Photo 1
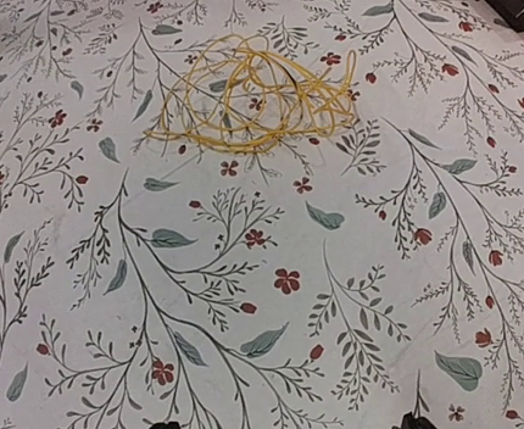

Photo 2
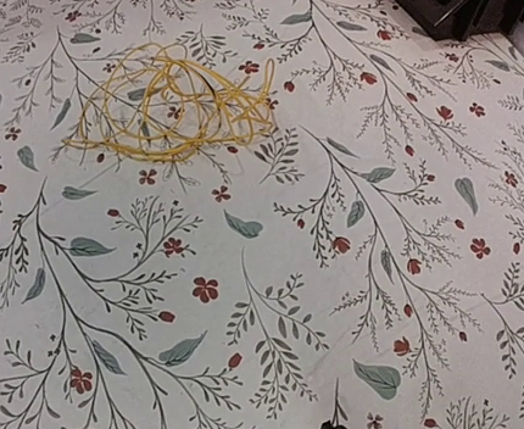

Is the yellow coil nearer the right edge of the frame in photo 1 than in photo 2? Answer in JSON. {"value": "yes"}
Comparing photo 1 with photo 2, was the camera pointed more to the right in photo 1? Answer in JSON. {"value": "no"}
